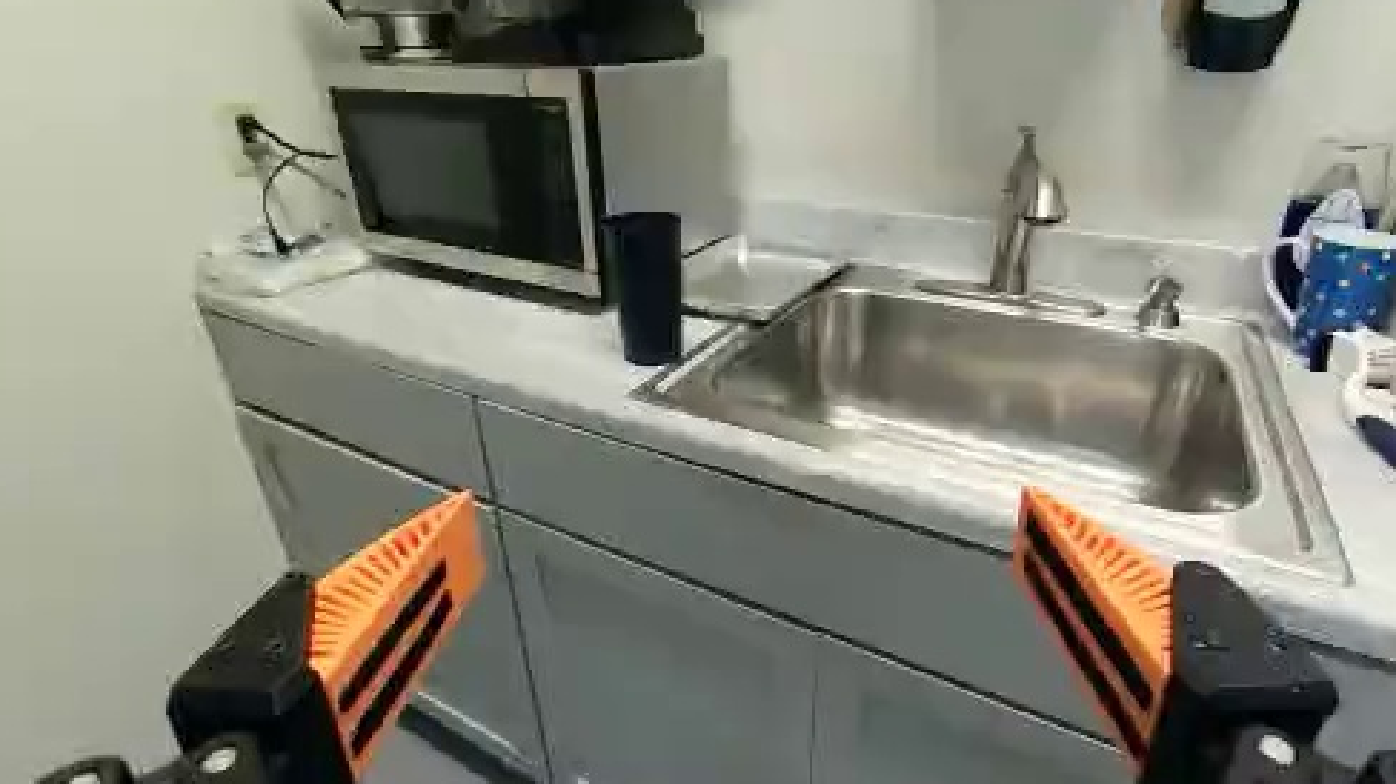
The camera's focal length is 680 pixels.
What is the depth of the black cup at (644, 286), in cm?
73.0
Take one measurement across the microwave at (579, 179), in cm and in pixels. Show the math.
True size ≈ 56.2 cm
Edges: (351, 181), (731, 178)
Size in pixels = √((731 − 351)² + (181 − 178)²) = 380 px
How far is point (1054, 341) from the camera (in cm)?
86.5
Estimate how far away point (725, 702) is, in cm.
75.3
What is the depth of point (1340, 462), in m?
0.579
